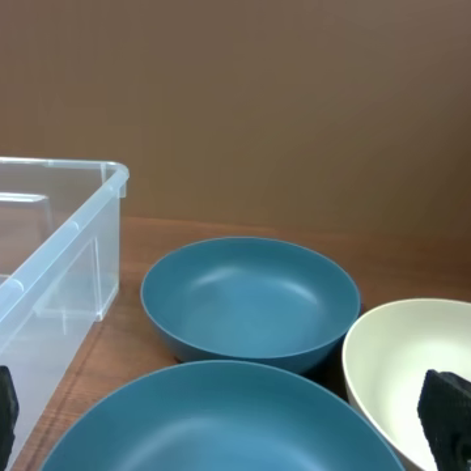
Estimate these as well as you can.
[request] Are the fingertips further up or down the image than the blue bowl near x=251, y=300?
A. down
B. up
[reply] A. down
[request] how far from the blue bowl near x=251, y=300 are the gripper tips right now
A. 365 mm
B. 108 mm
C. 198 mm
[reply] A. 365 mm
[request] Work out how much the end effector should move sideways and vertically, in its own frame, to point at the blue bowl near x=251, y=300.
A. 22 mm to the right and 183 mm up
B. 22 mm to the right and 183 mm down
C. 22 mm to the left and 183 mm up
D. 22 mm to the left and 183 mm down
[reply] B. 22 mm to the right and 183 mm down
